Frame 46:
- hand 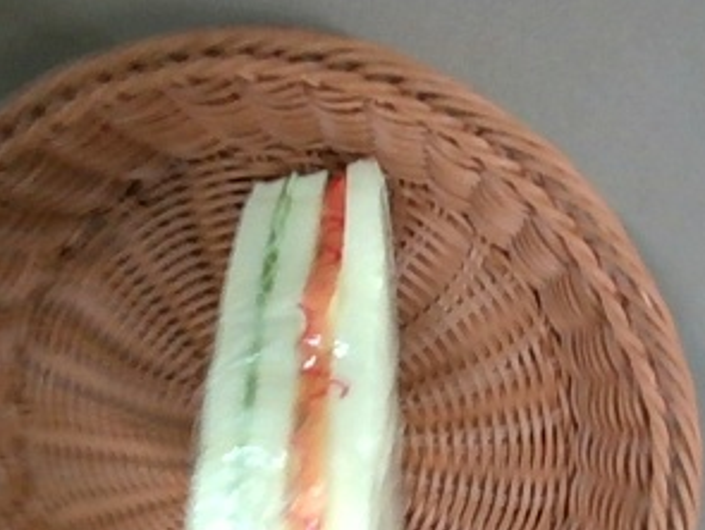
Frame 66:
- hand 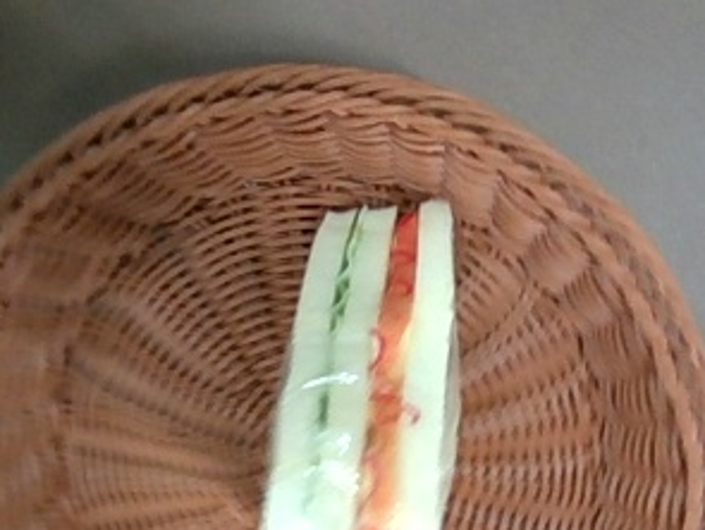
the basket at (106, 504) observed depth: 37.8cm
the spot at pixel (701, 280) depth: 34.3cm
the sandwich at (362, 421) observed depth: 26.9cm
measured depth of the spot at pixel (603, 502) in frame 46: 31.5cm
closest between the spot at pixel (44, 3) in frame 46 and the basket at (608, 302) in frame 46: the basket at (608, 302) in frame 46
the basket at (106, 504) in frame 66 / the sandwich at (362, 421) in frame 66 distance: 15.8cm
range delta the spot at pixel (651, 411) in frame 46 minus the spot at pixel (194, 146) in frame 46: -5.6cm
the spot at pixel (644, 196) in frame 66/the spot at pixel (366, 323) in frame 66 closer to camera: the spot at pixel (366, 323) in frame 66
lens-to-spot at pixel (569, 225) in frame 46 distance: 27.6cm
